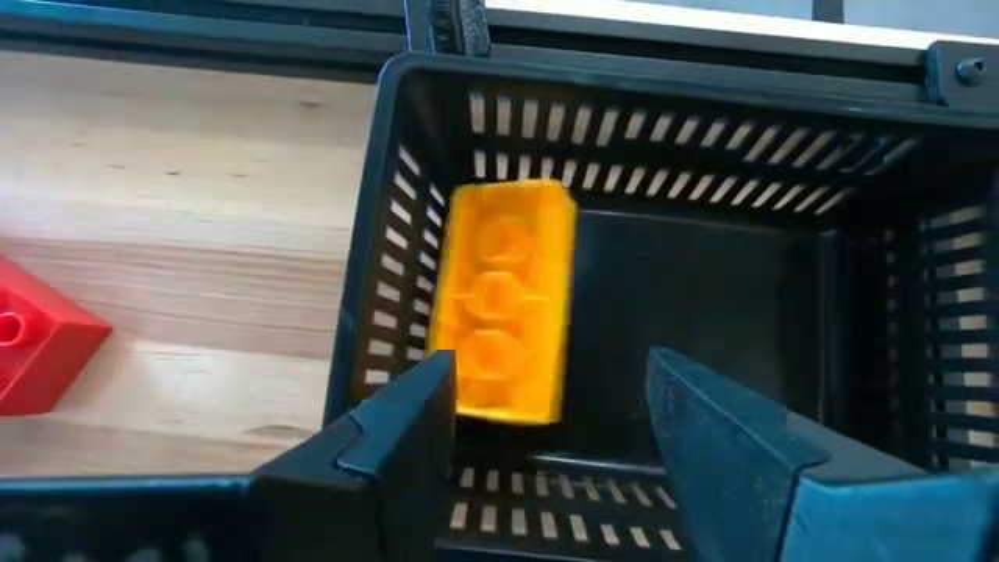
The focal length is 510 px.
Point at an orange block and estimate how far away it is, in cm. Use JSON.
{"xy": [504, 283], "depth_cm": 14.4}
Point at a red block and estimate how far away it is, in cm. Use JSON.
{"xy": [53, 334], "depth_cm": 14.5}
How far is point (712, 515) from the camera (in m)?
0.080
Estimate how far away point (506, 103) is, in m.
0.128
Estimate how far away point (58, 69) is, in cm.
18.4
